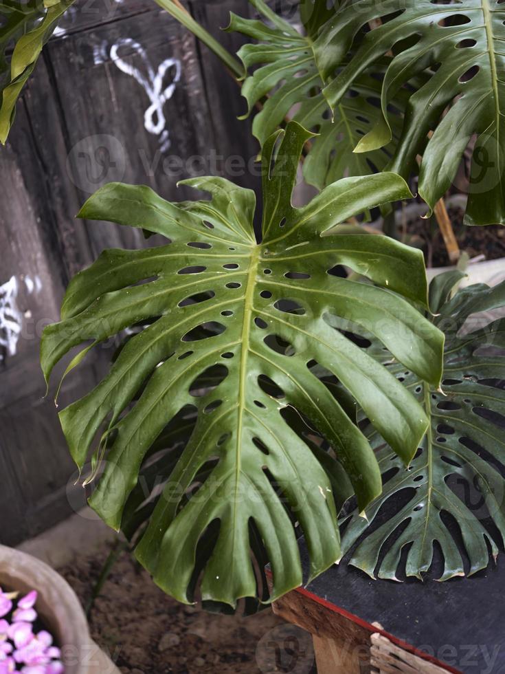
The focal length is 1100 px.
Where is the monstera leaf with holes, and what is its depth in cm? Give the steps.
Position in the image: (247, 370)
Edges: (189, 600), (299, 126)
Size in pixels = √((299 - 189)² + (600 - 126)²) = 487 px
Physical size ≈ 57.0 cm
Distance from the camera = focal length · physical size / size in pixels = 1100 · 57.0 / 487 = 128.7 cm
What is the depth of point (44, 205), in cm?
182.9
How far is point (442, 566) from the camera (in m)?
1.349
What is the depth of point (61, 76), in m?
1.779
